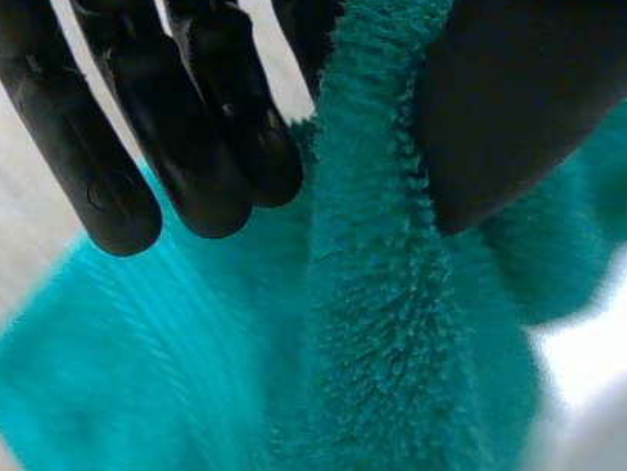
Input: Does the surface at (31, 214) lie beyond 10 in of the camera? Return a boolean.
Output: true
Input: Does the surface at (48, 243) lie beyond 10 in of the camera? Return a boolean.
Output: true
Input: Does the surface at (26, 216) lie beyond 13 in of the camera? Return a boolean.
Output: true
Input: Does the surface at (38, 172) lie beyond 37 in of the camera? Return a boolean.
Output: false
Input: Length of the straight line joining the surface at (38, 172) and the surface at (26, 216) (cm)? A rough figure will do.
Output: approx 5 cm
